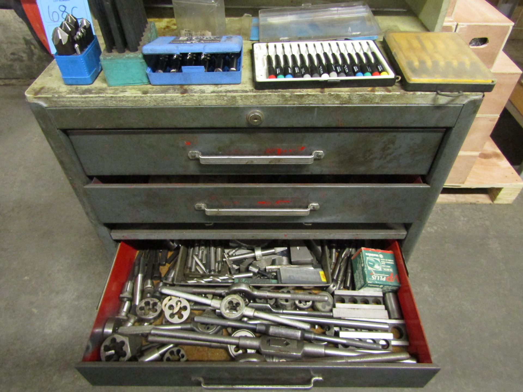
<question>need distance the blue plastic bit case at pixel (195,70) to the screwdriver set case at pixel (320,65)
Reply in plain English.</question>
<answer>The real-world distance between the blue plastic bit case at pixel (195,70) and the screwdriver set case at pixel (320,65) is approximately 8.8 inches.</answer>
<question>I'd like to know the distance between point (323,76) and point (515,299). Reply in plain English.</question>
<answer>Point (323,76) and point (515,299) are 32.5 inches apart.</answer>
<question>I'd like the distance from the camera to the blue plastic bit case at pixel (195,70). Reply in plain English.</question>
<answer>The blue plastic bit case at pixel (195,70) has a depth from the camera of 31.0 inches.</answer>
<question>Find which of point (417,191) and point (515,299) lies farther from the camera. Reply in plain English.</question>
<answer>Of point (417,191) and point (515,299), the camera is farther from point (515,299).</answer>
